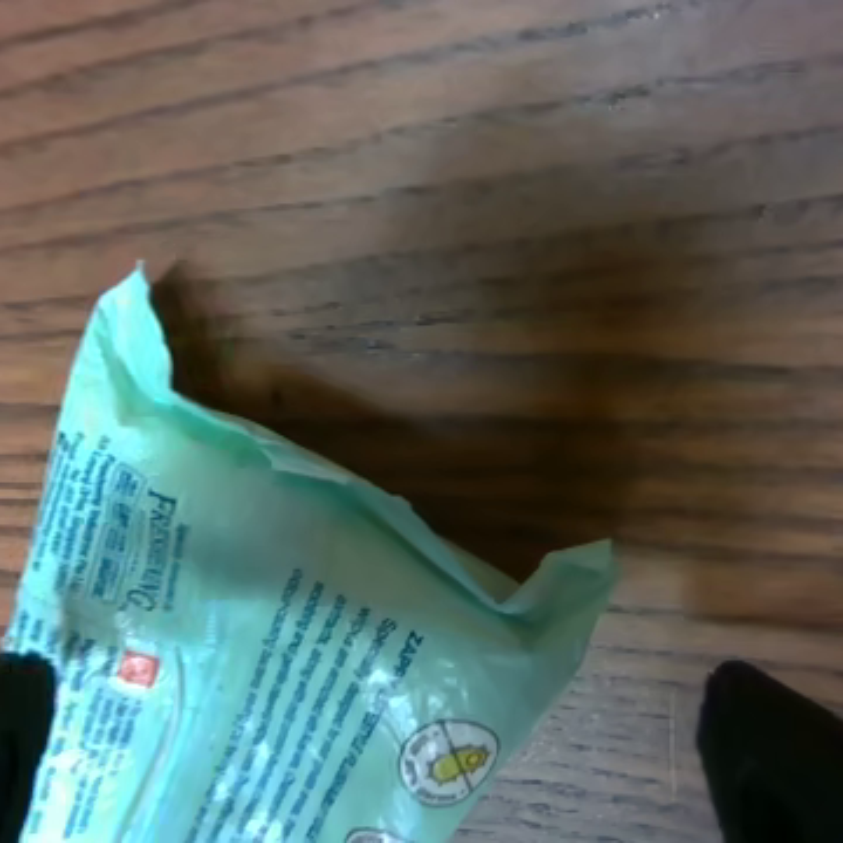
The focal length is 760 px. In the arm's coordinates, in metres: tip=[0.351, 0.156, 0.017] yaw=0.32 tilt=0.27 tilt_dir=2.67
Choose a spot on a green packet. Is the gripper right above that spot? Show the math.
Green packet: at (314, 668)
Where the gripper would land: (375, 697)
Offset right in the image ≈ -0.008 m
Offset up in the image ≈ 0.003 m
Image right, in the arm's axes = (cos(yaw), sin(yaw)) = (cos(0.32), sin(0.32)) = (0.949, 0.315)
Image up, in the arm's axes = (-sin(yaw), cos(yaw)) = (-0.315, 0.949)
Move = offset right * image right + offset up * image up = -0.008 * (0.949, 0.315) + 0.003 * (-0.315, 0.949) = (-0.009, 0.000) m
Goal = tip + move = (0.351, 0.156) + (-0.009, 0.000) = (0.342, 0.156) m
Distance to move = sqrt((-0.009)^2 + 0.000^2) = 0.009 m
Lined up (within 0.02 m)? 0.009 < 0.02, so yes
